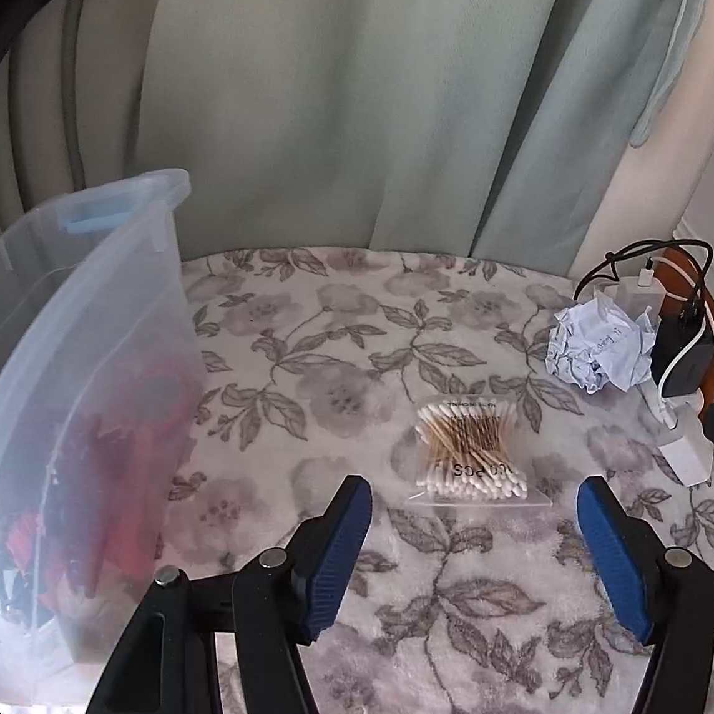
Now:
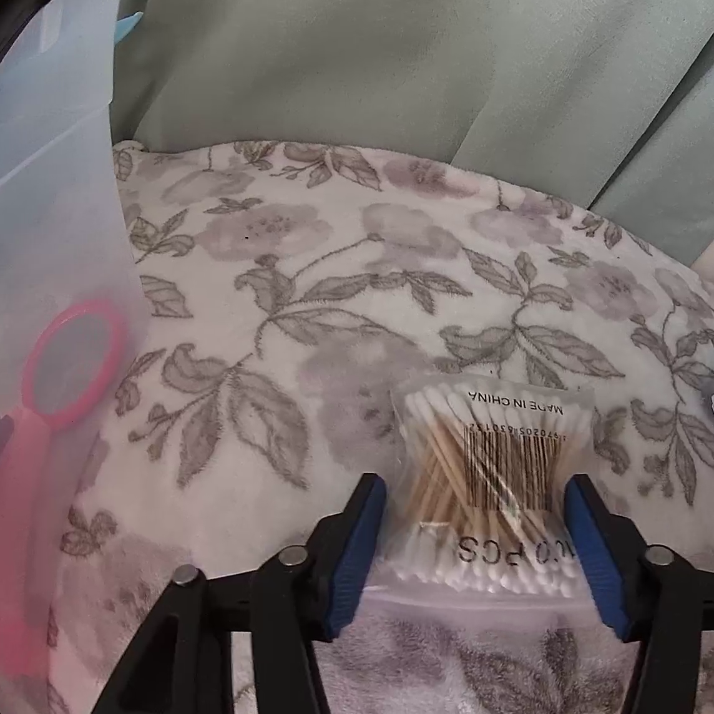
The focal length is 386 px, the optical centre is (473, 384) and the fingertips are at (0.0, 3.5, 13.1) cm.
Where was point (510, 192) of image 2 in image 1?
[410, 259]
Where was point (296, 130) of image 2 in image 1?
[265, 240]
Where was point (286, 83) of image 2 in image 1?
[252, 211]
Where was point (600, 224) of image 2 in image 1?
[478, 265]
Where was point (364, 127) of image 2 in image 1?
[309, 229]
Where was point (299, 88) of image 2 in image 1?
[262, 212]
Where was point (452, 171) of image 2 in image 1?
[370, 253]
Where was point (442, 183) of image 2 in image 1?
[365, 263]
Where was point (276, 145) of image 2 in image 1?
[253, 252]
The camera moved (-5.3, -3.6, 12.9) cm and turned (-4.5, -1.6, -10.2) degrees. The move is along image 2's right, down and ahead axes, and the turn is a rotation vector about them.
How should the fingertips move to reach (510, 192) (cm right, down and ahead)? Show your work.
In image 1: (410, 259)
Lens distortion: too large to triangulate
Depth by eye ≈ 24.2 cm
Right of the camera ≈ 2.6 cm
Down from the camera ≈ -13.2 cm
Offset = (right, down, depth) - fingertips = (2.6, -13.2, 24.2) - (0.0, 3.5, 13.1) = (2.6, -16.7, 11.1) cm
Between the fingers? no
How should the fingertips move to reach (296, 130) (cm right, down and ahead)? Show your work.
In image 1: (265, 240)
Lens distortion: too large to triangulate
Depth by eye ≈ 20.8 cm
Right of the camera ≈ -12.5 cm
Down from the camera ≈ -18.0 cm
Offset = (right, down, depth) - fingertips = (-12.5, -18.0, 20.8) - (0.0, 3.5, 13.1) = (-12.5, -21.5, 7.7) cm
Between the fingers? no
